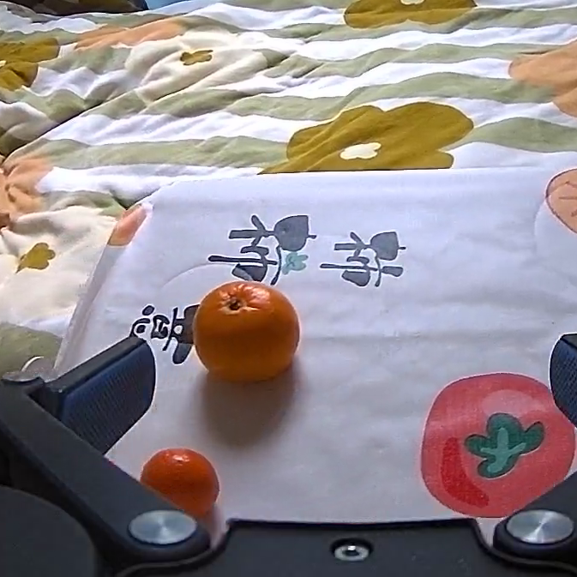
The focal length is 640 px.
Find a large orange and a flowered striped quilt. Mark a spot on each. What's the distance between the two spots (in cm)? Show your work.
Large orange: pixel (245, 329), depth ≈ 32.3 cm
Flowered striped quilt: pixel (8, 132), depth ≈ 101.3 cm
Difference across the image ≈ 58.4 cm
Depth difference = 101.3 - 32.3 = 69.0 cm
Straight-line distance = √(difference across the image² + depth difference²) = √(58.4² + 69.0²) = 90.4 cm
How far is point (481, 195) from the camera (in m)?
0.45
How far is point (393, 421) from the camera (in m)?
0.31
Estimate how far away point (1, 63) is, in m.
1.17
